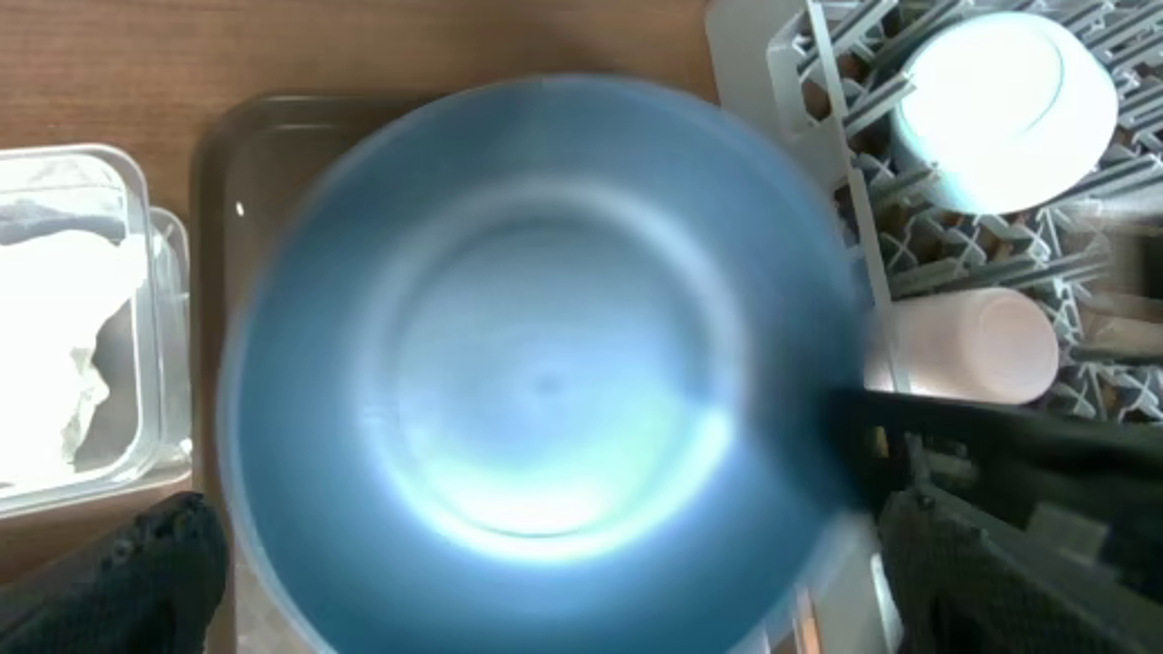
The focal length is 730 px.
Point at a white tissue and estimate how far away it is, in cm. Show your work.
Pixel: (43, 289)
Endpoints: (21, 483), (39, 240)
Size in the image = sqrt((39 - 21)**2 + (483 - 240)**2) = 244 px
Real size ~ 10.7 cm
Depth = focal length * real size / size in the image = 730 * 10.7 / 244 = 32.0 cm
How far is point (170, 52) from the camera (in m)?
0.40
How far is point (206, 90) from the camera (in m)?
0.40
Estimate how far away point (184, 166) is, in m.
0.39
